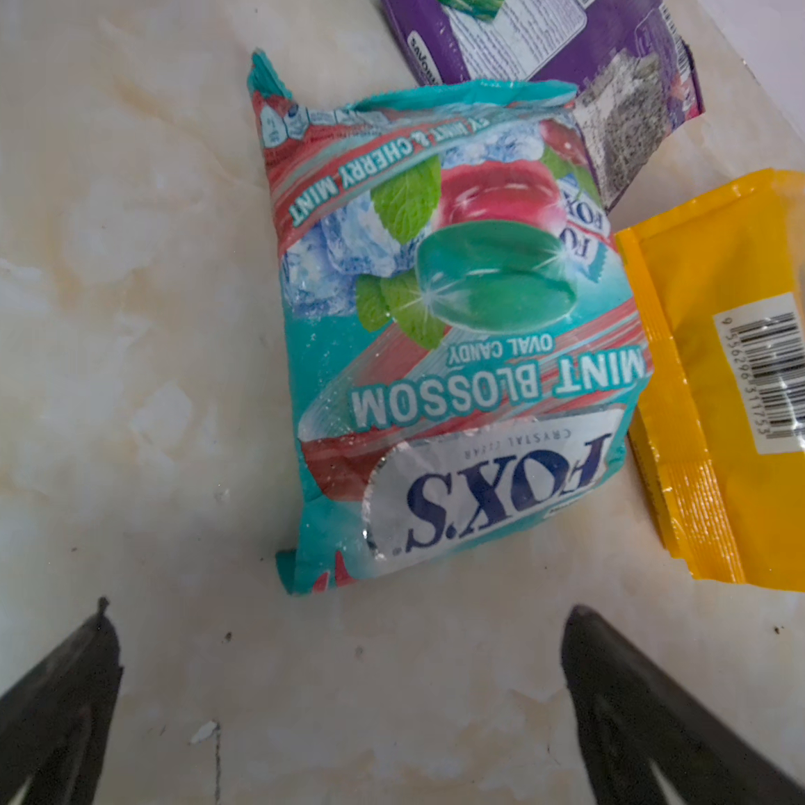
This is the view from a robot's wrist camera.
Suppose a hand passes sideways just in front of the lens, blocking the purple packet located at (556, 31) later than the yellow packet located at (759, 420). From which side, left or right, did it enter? right
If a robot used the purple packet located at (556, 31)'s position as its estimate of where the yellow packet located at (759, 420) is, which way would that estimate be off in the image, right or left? left
